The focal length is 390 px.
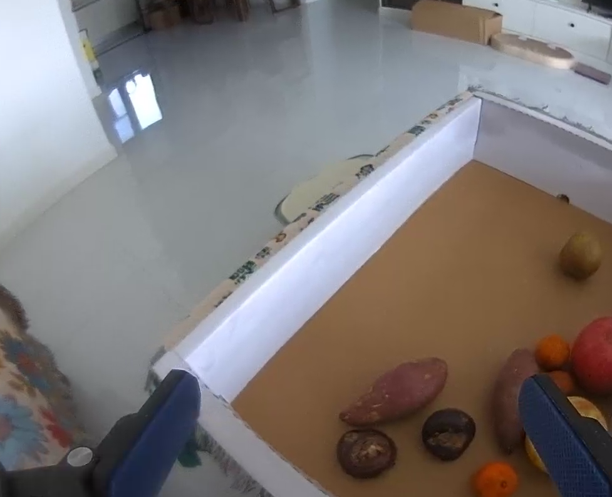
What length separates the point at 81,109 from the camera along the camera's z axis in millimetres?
1509

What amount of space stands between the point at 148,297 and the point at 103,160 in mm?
976

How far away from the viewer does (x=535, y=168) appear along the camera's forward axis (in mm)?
427

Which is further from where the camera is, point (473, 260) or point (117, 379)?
point (117, 379)

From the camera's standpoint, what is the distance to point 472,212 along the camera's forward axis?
42.5 centimetres

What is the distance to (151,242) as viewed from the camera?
133.7cm

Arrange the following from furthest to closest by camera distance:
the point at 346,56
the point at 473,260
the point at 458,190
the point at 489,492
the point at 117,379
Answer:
the point at 346,56
the point at 117,379
the point at 458,190
the point at 473,260
the point at 489,492

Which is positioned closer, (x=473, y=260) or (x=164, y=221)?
(x=473, y=260)

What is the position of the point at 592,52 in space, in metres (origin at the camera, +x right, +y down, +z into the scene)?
(1.936, -1.424, 1.897)

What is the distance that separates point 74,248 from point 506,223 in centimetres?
154.2

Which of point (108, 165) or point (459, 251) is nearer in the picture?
point (459, 251)

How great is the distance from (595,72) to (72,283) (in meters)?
3.216

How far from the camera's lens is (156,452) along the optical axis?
7.6cm

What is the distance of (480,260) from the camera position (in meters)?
0.376

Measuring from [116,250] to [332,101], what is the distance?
4.073 ft

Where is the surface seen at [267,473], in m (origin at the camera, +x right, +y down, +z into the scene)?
(-0.024, 0.121, 0.183)

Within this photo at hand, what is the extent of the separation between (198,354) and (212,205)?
1.226 metres

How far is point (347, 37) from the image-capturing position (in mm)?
2598

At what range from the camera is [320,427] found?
0.942ft

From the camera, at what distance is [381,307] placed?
357 millimetres

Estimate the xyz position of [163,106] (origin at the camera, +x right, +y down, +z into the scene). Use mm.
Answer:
(-902, -872, 2174)

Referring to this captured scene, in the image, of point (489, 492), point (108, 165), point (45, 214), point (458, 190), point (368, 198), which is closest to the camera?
point (489, 492)

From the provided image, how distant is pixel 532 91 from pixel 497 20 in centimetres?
90.2
